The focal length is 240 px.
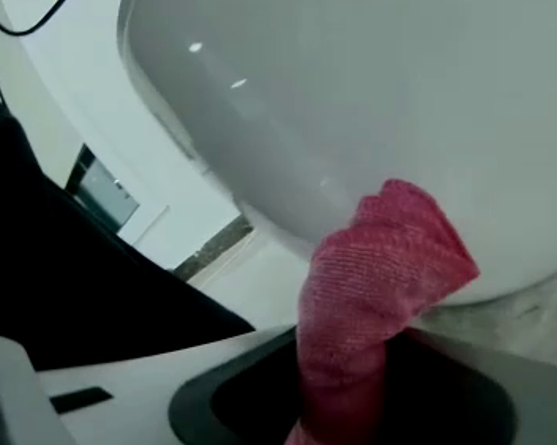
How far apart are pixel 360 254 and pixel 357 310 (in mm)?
18

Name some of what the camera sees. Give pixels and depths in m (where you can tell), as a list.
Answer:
- toilet bowl [471, 51]
- red cloth [374, 289]: 0.069 m

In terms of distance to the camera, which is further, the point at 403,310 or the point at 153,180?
the point at 153,180

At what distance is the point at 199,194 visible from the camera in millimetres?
1078

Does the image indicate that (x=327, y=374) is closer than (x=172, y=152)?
Yes

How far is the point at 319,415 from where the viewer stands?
0.077 m

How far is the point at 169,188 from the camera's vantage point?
42.75 inches

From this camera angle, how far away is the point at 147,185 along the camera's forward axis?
1097 millimetres

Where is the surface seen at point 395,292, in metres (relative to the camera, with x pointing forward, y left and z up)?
(0.068, -0.036, -0.023)

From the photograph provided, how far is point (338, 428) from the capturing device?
0.073 meters

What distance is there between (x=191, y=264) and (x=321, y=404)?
125.6 cm

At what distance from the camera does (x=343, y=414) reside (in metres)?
0.072

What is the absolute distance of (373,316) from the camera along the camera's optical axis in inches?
2.75

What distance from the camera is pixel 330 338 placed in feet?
0.242

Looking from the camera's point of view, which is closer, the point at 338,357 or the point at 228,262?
the point at 338,357

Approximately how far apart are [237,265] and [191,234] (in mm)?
307

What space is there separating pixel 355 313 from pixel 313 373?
29mm

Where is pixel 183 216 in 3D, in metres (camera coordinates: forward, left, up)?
(1.142, 0.444, 0.024)
